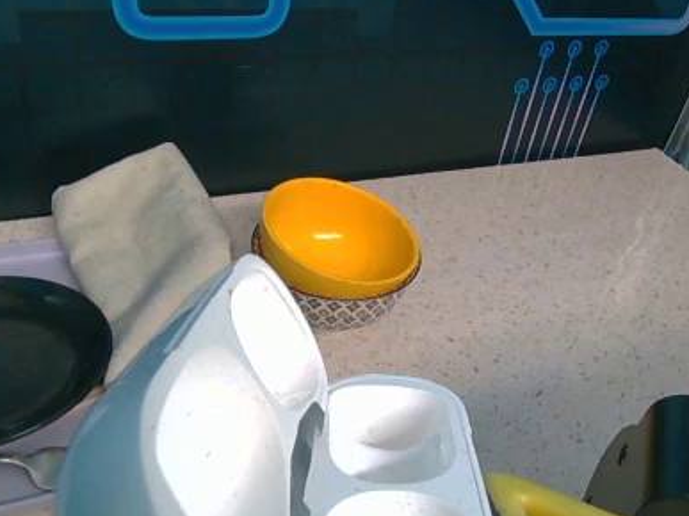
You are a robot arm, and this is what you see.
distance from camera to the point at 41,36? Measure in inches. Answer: About 19.3 inches from the camera.
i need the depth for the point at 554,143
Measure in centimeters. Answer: Approximately 76.7 centimeters.
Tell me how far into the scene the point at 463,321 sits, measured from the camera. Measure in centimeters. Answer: Its depth is about 53.3 centimeters.
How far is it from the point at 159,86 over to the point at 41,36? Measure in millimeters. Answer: I get 89 millimeters.
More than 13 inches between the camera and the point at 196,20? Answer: yep
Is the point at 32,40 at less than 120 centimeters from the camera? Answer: yep
